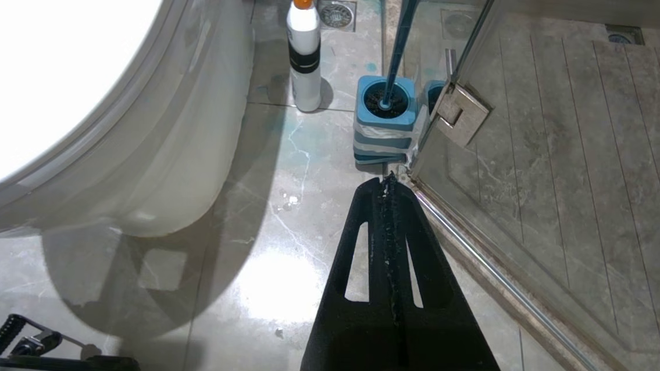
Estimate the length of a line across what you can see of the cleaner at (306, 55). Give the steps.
Physical size ≈ 5.3 cm
Edges: (290, 55), (319, 55)
Size in the image = 319 - 290 = 29 px
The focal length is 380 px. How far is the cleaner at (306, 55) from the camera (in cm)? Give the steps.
Depth = focal length * physical size / size in the image = 380 * 5.3 / 29 = 69.4 cm
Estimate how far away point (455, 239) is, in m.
0.69
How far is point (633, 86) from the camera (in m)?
0.34
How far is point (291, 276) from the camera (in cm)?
69.7
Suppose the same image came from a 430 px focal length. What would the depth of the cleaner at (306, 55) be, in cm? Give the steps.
Depth = focal length * physical size / size in the image = 430 * 5.3 / 29 = 78.6 cm
